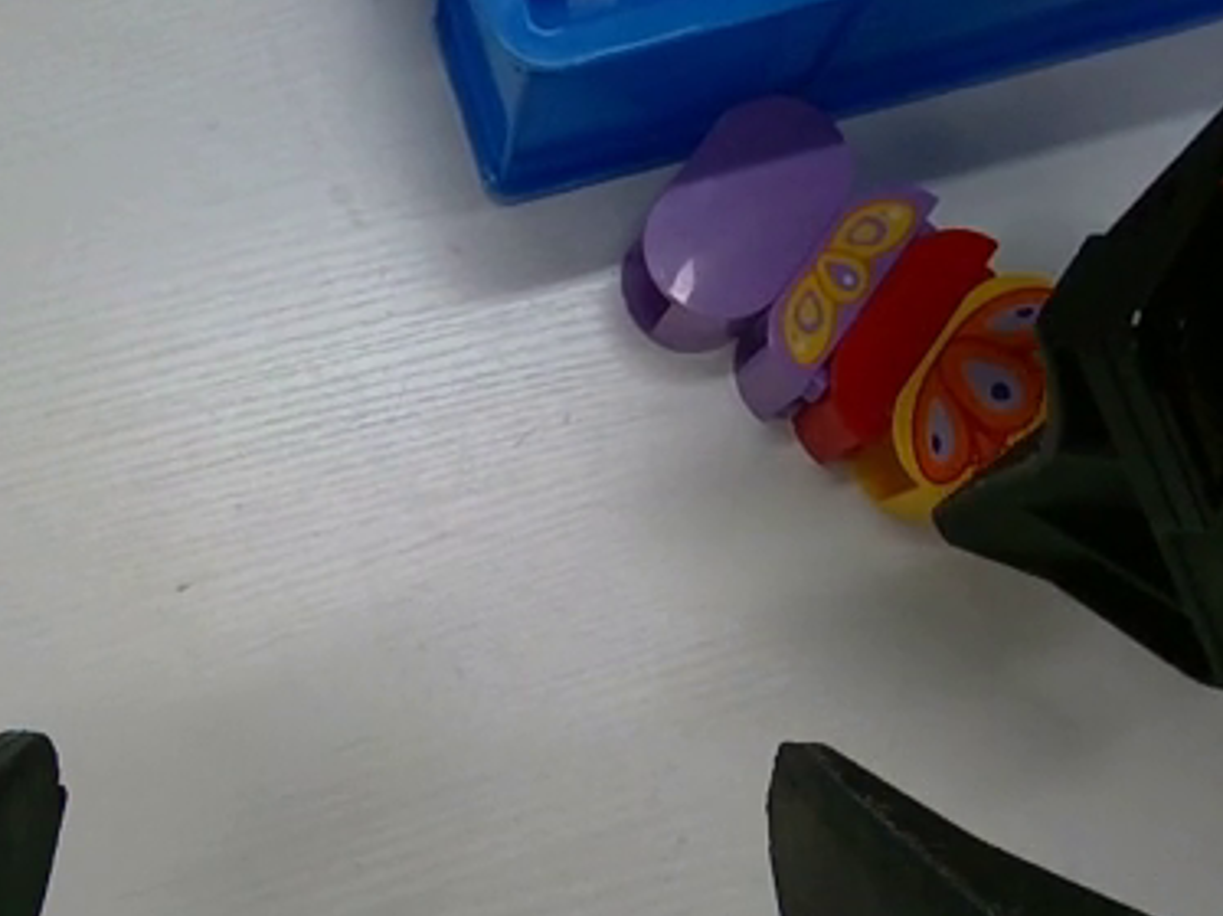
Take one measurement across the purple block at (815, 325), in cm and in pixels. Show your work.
True span ~ 6.7 cm
Endpoints: (752, 409), (918, 190)
Span in the image = sqrt((918 - 752)**2 + (409 - 190)**2) = 275 px
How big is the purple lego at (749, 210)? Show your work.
True span ~ 6.9 cm
Endpoints: (651, 338), (823, 115)
Span in the image = sqrt((823 - 651)**2 + (338 - 115)**2) = 282 px
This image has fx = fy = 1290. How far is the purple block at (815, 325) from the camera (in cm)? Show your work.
Depth = focal length * true span / span in the image = 1290 * 6.7 / 275 = 31.4 cm
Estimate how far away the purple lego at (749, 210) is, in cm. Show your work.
Depth = focal length * true span / span in the image = 1290 * 6.9 / 282 = 31.6 cm
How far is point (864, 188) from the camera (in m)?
0.356
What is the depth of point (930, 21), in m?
0.311
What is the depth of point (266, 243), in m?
0.345
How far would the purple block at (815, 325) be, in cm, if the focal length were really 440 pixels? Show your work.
Depth = focal length * true span / span in the image = 440 * 6.7 / 275 = 10.7 cm
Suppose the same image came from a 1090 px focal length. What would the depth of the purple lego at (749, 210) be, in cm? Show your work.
Depth = focal length * true span / span in the image = 1090 * 6.9 / 282 = 26.7 cm
